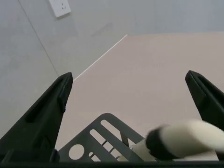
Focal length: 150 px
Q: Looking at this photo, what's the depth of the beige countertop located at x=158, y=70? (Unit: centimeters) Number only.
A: 65.9
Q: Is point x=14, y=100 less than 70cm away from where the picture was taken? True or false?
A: True
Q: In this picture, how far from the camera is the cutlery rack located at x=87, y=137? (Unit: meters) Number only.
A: 0.182
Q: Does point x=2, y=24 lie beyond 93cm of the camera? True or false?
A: False
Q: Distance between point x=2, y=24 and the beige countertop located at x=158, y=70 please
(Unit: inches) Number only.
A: 22.8
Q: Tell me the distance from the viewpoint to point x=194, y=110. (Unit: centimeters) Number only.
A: 42.4
